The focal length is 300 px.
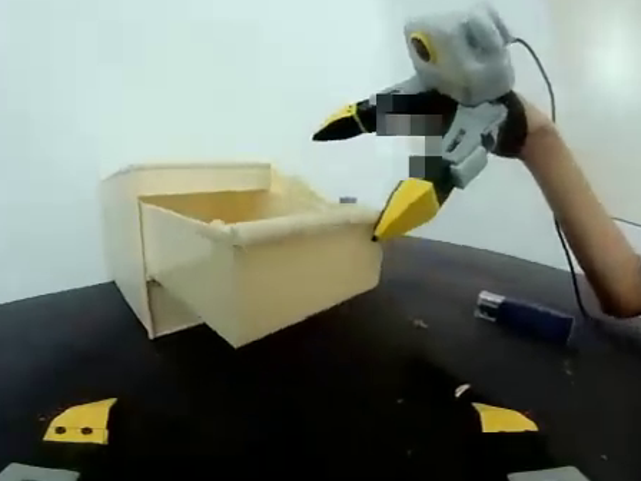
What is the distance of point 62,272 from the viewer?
30.0 centimetres

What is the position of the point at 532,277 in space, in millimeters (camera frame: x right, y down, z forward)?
(410, 56, 474)

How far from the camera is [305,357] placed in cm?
21.8

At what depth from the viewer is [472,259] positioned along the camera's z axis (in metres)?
0.580

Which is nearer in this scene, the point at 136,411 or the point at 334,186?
the point at 136,411

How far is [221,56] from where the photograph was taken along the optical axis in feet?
1.401

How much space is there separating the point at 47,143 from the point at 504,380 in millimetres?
552

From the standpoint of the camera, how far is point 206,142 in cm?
44.4

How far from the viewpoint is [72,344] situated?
18.7 cm

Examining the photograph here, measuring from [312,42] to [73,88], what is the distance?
0.482 m

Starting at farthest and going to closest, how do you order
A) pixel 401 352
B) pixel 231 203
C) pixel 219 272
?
pixel 231 203
pixel 401 352
pixel 219 272

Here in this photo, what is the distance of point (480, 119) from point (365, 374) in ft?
0.645

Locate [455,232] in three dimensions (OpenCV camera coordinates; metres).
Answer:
(0.358, -0.027, 0.748)

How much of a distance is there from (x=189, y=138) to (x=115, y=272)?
232 millimetres

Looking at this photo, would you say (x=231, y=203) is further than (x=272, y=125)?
No

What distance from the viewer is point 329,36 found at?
59.5 cm

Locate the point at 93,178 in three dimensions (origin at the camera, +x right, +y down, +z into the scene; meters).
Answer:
(-0.302, -0.094, 0.322)

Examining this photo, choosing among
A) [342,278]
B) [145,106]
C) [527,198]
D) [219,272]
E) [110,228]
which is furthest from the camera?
[527,198]

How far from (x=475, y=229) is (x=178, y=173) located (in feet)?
2.327

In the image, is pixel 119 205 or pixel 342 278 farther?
pixel 119 205

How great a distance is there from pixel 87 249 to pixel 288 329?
0.306 meters

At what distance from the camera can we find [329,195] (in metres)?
0.678

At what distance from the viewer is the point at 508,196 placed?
2.097 ft
